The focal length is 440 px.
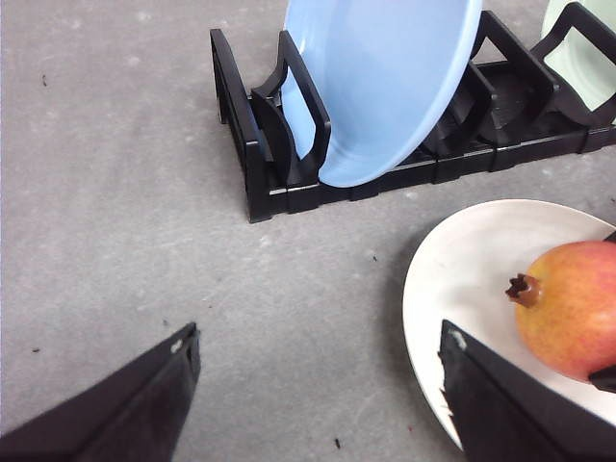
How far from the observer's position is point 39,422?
3.01 inches

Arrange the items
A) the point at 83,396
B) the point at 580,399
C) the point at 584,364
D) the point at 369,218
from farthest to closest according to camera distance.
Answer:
1. the point at 369,218
2. the point at 580,399
3. the point at 584,364
4. the point at 83,396

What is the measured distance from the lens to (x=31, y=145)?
0.344 m

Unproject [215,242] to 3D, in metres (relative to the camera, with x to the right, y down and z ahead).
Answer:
(-0.075, 0.008, 0.310)

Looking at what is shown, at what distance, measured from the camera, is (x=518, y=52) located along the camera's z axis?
0.346 metres

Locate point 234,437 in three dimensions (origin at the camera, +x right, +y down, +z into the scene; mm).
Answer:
(-47, 114, 242)

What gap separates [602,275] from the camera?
0.221 metres

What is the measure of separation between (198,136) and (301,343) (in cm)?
19.7

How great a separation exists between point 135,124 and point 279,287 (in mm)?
193

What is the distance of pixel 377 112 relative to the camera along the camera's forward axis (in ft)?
1.005

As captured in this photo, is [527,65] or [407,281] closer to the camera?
[407,281]

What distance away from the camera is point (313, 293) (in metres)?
0.295

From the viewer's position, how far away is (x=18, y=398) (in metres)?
0.241

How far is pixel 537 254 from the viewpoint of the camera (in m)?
0.322

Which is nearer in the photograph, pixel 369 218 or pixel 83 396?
pixel 83 396

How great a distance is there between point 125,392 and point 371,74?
0.280 metres

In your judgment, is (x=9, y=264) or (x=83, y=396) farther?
(x=9, y=264)

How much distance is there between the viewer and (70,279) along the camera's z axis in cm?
28.4

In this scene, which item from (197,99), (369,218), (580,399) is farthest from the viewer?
(197,99)

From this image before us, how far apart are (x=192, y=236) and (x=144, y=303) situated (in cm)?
5.7

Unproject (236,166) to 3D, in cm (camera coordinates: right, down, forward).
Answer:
(-6.8, -5.1, 35.2)

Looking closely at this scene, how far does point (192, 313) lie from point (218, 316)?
16 millimetres

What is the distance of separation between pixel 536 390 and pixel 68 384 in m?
0.250
